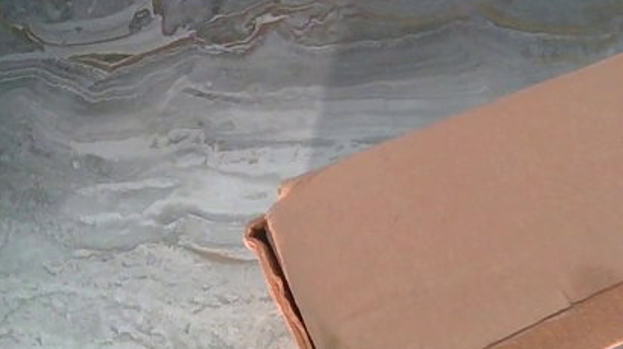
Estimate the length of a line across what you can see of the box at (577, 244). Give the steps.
Real span ≈ 5.0 cm
Opposite edges: (519, 91), (616, 345)
Apparent span = sqrt((616 - 519)^2 + (345 - 91)^2) = 272 px
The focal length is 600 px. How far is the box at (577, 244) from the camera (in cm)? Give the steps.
Distance from the camera = focal length * real span / apparent span = 600 * 5.0 / 272 = 11.0 cm
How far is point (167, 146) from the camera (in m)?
0.206
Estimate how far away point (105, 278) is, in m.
0.196
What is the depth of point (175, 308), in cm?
19.5
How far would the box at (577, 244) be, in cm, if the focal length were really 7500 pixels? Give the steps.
Distance from the camera = focal length * real span / apparent span = 7500 * 5.0 / 272 = 137.9 cm
